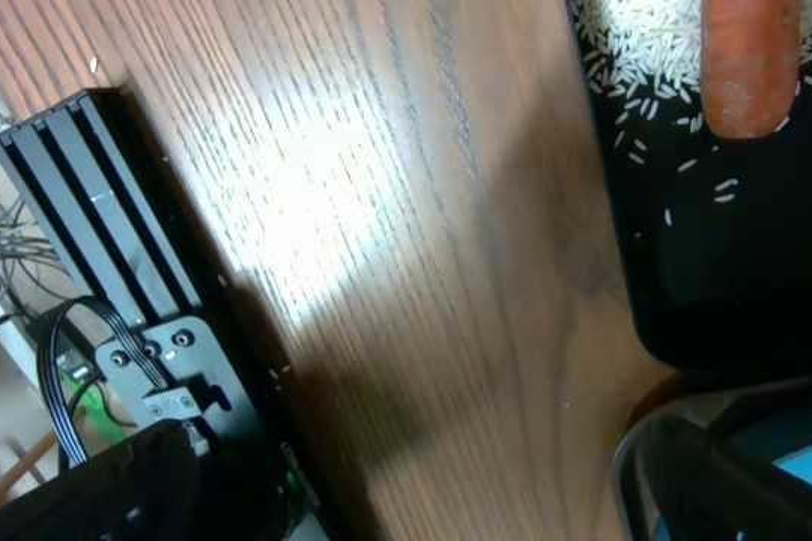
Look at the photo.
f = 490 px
Should the gripper head right in the camera's view if it wants to get sideways closer to the orange carrot? Answer: yes
After mirroring the image left-to-right, on which side of the gripper, right or left, would the orange carrot sit? Answer: left
